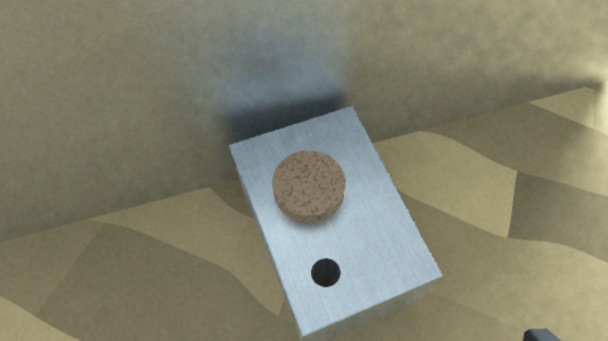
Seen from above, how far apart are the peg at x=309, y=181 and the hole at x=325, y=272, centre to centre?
3.3 centimetres.

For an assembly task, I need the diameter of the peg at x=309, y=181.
2.7 centimetres.

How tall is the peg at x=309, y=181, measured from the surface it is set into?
0.7 centimetres.

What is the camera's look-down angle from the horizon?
61 degrees.

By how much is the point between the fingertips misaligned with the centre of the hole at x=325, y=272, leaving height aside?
3.0 centimetres.

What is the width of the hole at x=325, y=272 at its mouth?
1.1 centimetres.

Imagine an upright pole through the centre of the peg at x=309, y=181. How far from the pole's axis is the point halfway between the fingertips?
6.2 centimetres.

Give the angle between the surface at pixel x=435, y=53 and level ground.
90 degrees.

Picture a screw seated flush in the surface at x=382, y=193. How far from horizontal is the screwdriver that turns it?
90 degrees.

